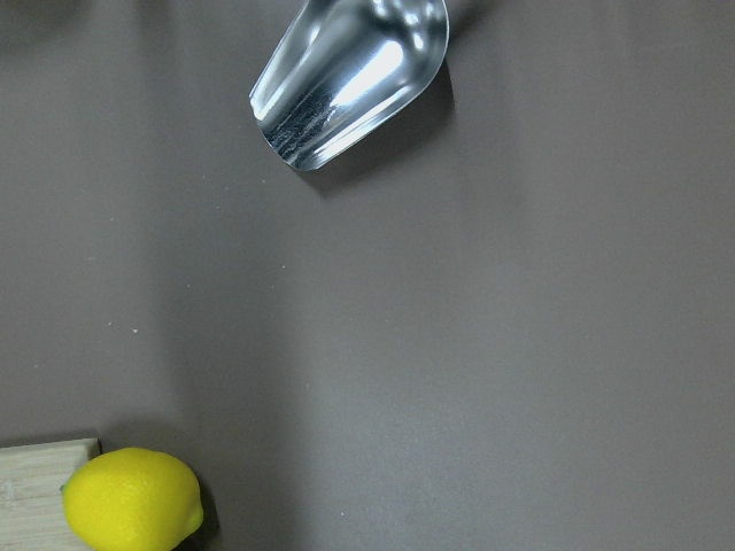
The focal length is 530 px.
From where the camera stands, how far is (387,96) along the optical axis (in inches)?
13.70

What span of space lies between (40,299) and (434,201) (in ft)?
0.98

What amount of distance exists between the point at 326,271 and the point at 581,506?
244mm

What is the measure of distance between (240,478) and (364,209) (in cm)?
21.4

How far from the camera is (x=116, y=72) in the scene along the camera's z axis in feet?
1.28

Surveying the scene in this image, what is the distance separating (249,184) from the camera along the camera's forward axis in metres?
0.39

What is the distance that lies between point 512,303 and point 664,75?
18.9cm

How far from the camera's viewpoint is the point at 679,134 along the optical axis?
36.6 centimetres

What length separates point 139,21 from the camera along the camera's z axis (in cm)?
39.0

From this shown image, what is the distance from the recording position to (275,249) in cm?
38.4

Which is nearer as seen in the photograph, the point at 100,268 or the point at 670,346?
the point at 670,346

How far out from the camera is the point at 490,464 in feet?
1.23

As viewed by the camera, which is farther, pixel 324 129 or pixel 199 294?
pixel 199 294

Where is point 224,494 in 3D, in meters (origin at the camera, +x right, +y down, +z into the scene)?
(-0.105, 0.160, 0.386)

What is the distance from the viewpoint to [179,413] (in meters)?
0.39

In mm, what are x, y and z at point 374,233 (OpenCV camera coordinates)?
(4, -29, 379)

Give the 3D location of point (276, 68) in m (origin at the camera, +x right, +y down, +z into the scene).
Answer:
(-0.062, -0.137, 0.355)

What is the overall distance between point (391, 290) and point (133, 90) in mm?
240

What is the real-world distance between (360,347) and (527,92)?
0.21 meters

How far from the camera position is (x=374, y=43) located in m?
0.35

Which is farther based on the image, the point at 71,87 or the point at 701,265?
the point at 71,87
